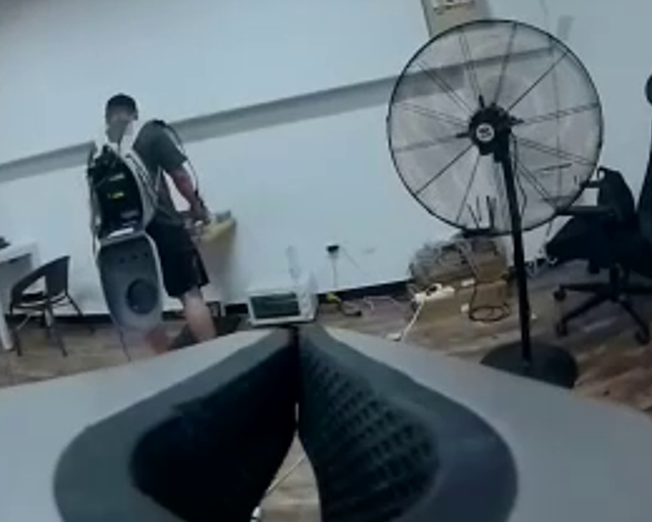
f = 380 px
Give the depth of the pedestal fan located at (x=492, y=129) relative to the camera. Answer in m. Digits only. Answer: 1.34
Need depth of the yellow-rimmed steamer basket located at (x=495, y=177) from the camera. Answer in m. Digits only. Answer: No yellow-rimmed steamer basket in view.
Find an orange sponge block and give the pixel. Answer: Orange sponge block not found.
